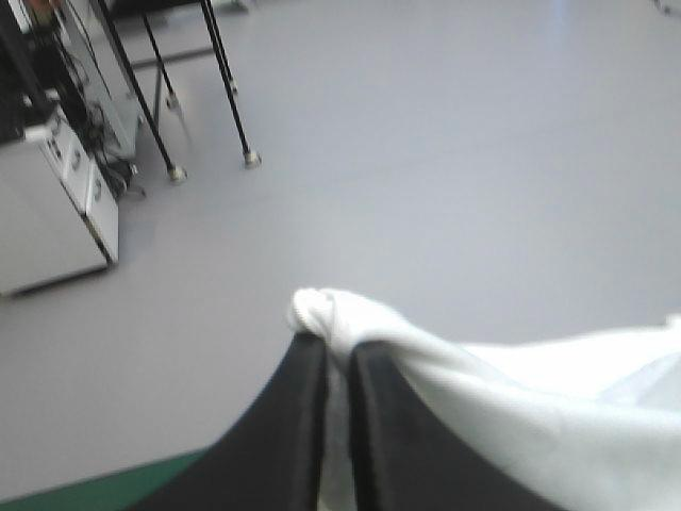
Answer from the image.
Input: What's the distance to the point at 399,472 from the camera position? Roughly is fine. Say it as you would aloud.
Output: seven centimetres
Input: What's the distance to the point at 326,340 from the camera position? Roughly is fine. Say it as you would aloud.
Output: eleven centimetres
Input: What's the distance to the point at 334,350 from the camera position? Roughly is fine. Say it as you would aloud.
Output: eleven centimetres
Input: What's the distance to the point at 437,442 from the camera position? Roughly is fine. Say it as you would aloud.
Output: seven centimetres
